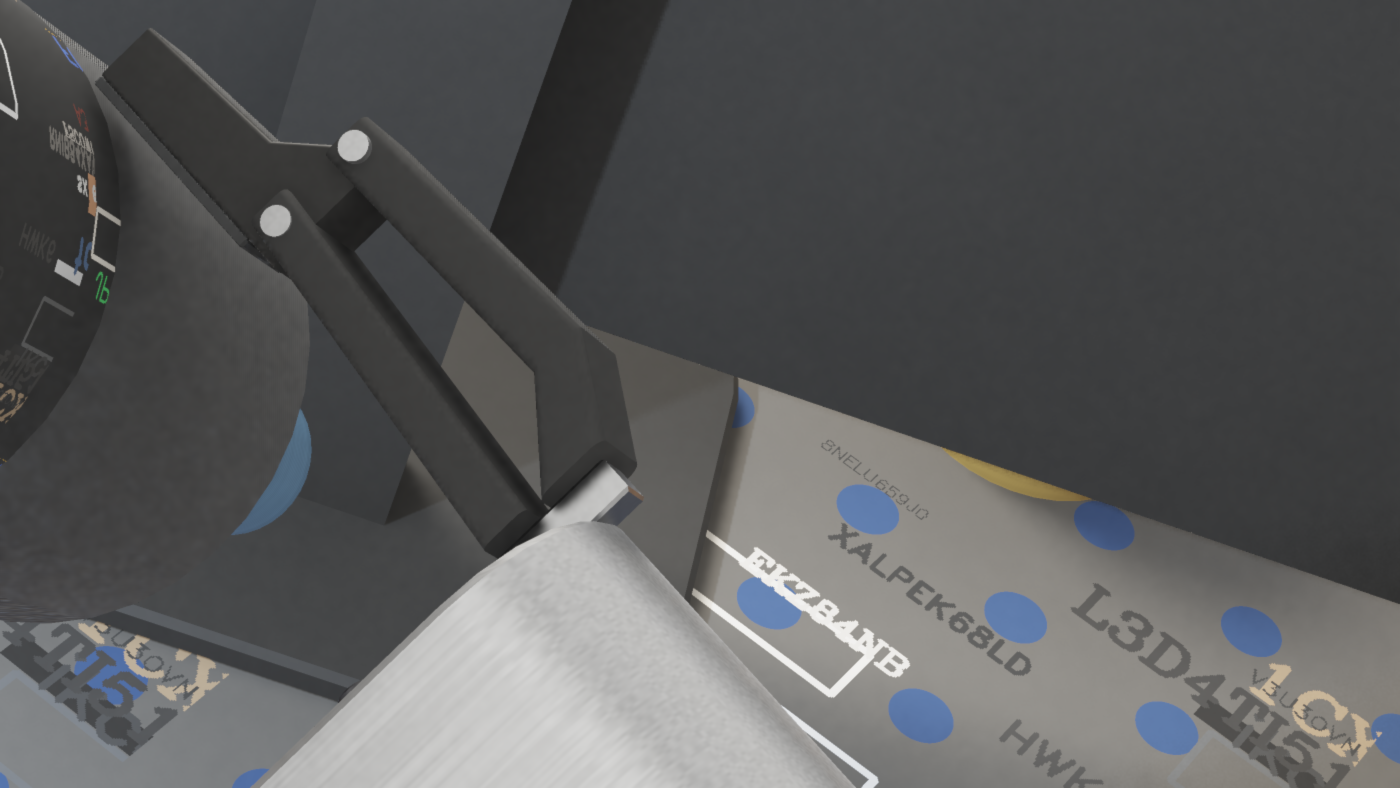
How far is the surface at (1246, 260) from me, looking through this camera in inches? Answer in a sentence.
The camera is separated from the surface at (1246, 260) by 36.3 in.
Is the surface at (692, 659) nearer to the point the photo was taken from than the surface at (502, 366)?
yes
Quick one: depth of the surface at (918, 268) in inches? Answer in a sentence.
The surface at (918, 268) sits 37.0 in from the camera.
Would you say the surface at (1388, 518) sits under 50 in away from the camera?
yes
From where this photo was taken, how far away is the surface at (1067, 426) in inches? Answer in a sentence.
The camera is separated from the surface at (1067, 426) by 38.1 in.
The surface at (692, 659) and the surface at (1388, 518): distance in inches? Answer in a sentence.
The straight-line distance between the surface at (692, 659) and the surface at (1388, 518) is 19.6 in.
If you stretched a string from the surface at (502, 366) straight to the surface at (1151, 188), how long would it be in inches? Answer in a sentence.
The surface at (1151, 188) lies at a distance from the surface at (502, 366) of about 8.4 in.
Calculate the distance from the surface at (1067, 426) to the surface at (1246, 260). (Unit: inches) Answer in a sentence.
Taking depth into account, the surface at (1067, 426) and the surface at (1246, 260) are 2.8 in apart.
